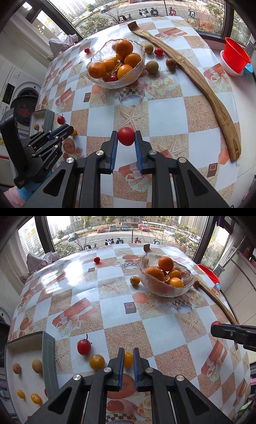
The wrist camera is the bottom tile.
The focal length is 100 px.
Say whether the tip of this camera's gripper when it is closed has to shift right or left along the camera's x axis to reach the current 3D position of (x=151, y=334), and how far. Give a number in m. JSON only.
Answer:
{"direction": "right", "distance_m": 0.038}

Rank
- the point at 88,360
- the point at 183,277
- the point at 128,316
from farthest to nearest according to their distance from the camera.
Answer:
the point at 183,277 → the point at 128,316 → the point at 88,360

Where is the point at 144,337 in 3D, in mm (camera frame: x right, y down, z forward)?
(25, 20, 157)

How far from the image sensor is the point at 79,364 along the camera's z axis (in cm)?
13.4

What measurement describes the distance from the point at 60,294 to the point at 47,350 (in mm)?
148

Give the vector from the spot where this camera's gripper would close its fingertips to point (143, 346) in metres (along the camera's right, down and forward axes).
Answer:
(0.022, -0.002, 0.020)

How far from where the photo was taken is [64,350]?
14.2 cm

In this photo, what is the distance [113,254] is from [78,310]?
24.1 centimetres

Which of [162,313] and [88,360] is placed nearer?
[88,360]

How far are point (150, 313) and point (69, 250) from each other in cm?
414.7

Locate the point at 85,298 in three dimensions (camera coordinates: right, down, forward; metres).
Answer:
(-0.093, -0.057, 0.190)

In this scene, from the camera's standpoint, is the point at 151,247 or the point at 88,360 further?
the point at 151,247

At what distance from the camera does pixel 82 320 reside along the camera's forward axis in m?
0.168

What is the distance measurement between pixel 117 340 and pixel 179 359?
108 mm

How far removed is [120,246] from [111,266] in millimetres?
160

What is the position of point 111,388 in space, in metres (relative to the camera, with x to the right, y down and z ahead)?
(-0.014, 0.051, 0.066)

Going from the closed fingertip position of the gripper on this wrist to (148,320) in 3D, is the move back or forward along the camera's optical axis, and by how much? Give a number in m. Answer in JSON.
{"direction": "forward", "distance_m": 0.039}

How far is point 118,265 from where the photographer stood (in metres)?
0.244

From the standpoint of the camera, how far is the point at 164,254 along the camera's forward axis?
29.6 cm

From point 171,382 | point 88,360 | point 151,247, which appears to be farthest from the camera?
point 151,247

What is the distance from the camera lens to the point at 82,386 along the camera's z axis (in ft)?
0.200

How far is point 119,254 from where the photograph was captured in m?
0.277

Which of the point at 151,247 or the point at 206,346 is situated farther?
the point at 151,247

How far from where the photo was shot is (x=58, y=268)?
0.256 m

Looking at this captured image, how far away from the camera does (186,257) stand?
305 millimetres

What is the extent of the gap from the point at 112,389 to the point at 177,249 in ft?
1.837

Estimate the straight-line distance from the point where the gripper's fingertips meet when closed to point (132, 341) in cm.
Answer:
2.5
